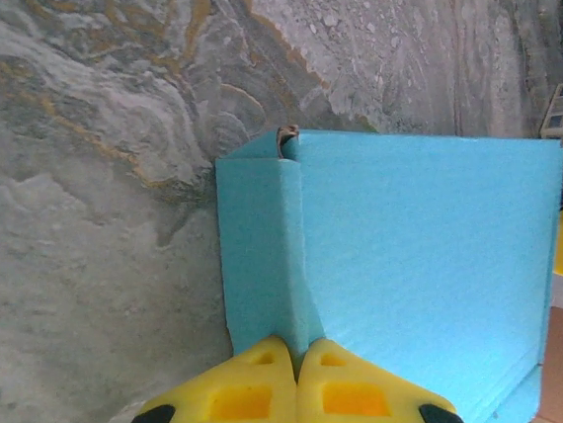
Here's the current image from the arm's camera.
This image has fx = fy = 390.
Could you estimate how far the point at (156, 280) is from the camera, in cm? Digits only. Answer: 9.1
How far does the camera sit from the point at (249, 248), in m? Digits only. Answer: 0.091
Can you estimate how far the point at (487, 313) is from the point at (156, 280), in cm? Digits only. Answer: 13.7
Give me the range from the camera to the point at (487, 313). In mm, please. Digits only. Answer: 160
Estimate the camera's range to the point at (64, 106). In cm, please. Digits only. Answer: 7.5
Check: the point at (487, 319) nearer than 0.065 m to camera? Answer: no
